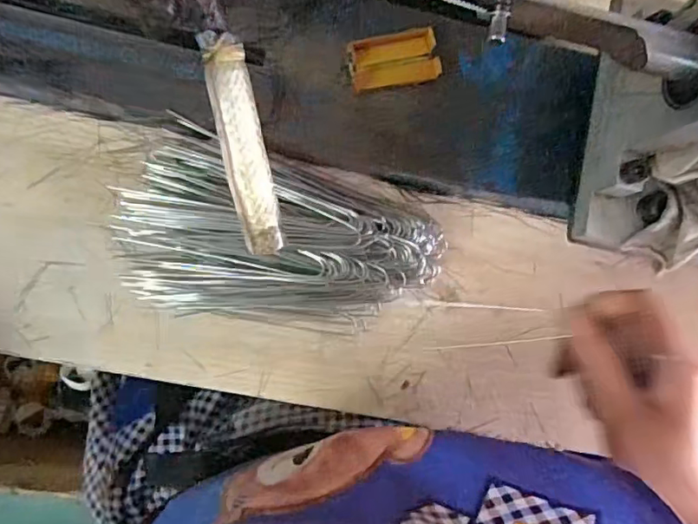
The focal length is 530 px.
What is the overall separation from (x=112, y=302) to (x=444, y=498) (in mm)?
236

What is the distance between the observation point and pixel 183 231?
328 millimetres

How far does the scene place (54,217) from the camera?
1.125 ft

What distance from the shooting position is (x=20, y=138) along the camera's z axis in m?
0.338

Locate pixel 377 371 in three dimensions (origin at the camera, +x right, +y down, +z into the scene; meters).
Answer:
(0.020, 0.075, 0.365)

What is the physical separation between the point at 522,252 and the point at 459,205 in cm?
5.8

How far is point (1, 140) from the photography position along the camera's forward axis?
33.6cm

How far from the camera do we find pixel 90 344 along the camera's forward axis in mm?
340

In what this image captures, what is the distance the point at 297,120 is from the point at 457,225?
5.27 inches

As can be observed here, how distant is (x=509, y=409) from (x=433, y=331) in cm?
7.9

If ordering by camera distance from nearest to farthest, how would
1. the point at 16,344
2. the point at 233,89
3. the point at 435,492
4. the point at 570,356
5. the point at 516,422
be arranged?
1. the point at 233,89
2. the point at 435,492
3. the point at 570,356
4. the point at 16,344
5. the point at 516,422

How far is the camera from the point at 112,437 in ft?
1.326

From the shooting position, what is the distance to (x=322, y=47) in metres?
0.321

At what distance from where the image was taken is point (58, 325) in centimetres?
33.9

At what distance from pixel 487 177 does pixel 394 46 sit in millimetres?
100

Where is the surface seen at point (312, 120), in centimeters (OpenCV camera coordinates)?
(-2.3, -8.8, 33.1)

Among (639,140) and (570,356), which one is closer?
(639,140)

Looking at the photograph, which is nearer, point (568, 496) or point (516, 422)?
point (568, 496)

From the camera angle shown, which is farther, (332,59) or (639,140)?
(332,59)

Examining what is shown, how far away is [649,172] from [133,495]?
0.396 m

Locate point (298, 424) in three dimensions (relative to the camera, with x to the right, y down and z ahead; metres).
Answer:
(-0.035, 0.112, 0.365)

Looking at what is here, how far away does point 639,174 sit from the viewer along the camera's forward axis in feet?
0.906

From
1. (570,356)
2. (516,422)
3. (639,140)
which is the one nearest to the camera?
(639,140)
